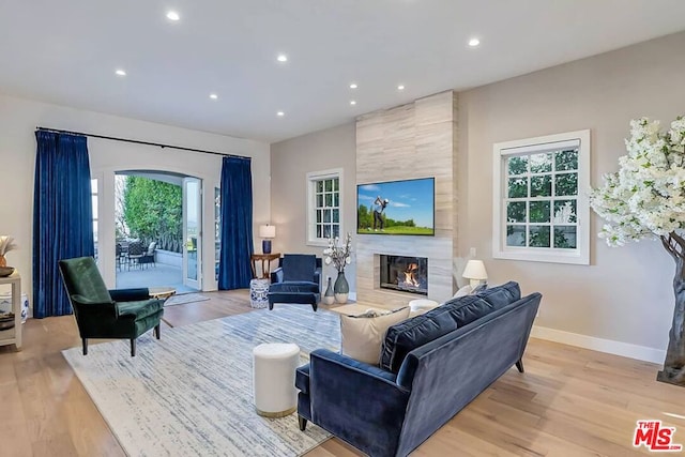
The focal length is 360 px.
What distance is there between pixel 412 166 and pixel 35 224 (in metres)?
5.52

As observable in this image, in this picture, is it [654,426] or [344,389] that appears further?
[654,426]

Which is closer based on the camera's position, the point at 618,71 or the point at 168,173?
the point at 618,71

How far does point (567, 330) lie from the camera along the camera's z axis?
404 cm

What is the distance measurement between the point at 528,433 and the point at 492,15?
3226mm

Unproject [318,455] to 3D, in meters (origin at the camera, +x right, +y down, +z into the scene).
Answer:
(-0.14, 1.36, 2.15)

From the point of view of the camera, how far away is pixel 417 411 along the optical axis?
1.85 metres

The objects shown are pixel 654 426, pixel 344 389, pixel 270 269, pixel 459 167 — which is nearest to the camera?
pixel 344 389

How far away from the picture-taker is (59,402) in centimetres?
275

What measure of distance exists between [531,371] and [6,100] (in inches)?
290

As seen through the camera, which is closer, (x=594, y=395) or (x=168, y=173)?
(x=594, y=395)

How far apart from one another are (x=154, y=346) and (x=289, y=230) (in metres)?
4.00

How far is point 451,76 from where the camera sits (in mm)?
4320

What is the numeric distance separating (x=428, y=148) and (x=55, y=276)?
5.74 metres

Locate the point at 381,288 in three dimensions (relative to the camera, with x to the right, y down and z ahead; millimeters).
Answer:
(628, 963, 5770)

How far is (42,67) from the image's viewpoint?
4.10 metres

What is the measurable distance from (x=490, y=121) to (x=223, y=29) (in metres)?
3.29

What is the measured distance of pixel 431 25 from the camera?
3.19 meters

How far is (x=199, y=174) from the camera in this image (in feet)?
22.8

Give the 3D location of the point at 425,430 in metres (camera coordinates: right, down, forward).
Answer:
(0.47, 1.15, 2.05)

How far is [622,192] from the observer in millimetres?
3180

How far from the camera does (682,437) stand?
7.70ft

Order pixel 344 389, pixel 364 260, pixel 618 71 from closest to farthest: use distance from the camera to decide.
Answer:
pixel 344 389
pixel 618 71
pixel 364 260
